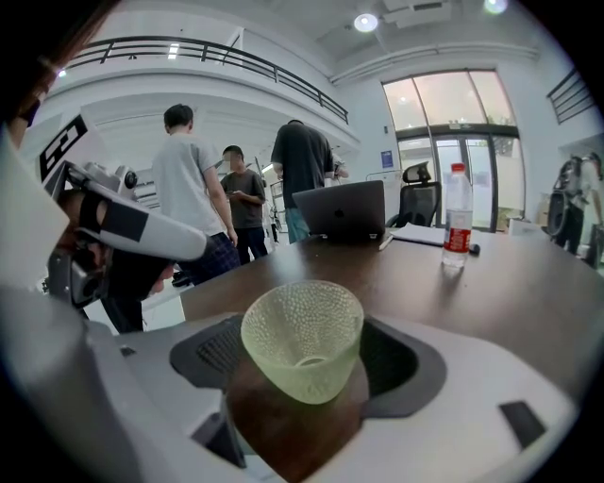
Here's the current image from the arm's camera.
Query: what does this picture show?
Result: a gripper is around a pale green textured cup at a dark table, with a laptop, a bottle and several people in the background.
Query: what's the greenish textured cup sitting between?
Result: it's between the two dark pads of the gripper, over the brown table.
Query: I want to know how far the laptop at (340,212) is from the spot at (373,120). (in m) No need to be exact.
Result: approximately 4.2 m
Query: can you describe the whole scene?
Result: a fisheye view looks past a white gripper with a pale green cup between its dark pads, over a dark brown table. a laptop, some papers and a clear bottle with a red label are further back on the table. behind it, a few people stand in a bright white room with a railed upper level, an office chair and tall glass doors.
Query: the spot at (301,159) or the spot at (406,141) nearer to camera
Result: the spot at (301,159)
